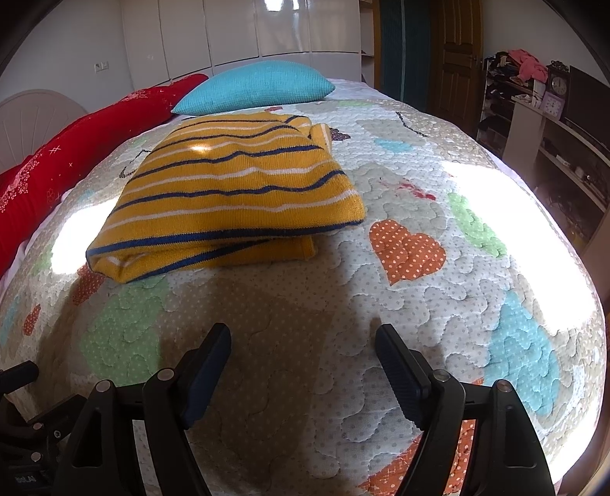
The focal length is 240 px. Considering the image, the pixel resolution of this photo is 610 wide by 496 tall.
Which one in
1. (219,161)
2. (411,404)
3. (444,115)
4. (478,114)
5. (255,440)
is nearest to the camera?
(411,404)

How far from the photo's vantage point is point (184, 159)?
18.5 centimetres

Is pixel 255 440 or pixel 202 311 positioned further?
pixel 202 311

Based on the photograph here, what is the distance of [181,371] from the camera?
0.226ft

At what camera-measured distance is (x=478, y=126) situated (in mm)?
1558

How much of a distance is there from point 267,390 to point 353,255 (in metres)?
0.101

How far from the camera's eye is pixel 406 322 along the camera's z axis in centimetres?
12.2

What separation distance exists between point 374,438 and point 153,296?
0.539 ft

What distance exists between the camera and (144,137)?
19.63 inches

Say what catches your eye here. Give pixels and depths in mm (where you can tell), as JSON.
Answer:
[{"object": "heart-patterned quilt", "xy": [426, 319], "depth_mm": 121}, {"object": "bed", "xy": [345, 83], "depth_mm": 949}, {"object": "wooden door", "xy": [459, 54]}]

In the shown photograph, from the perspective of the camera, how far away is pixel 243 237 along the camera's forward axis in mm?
144

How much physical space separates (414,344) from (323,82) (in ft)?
1.984

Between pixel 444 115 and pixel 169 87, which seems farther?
pixel 444 115

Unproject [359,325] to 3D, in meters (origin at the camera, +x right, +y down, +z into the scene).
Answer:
(0.030, 0.043, 0.124)

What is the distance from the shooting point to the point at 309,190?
0.552 feet

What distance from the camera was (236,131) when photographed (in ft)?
0.715

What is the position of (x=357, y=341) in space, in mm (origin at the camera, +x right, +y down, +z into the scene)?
(28, 49, 118)

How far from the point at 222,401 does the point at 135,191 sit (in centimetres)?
18.1
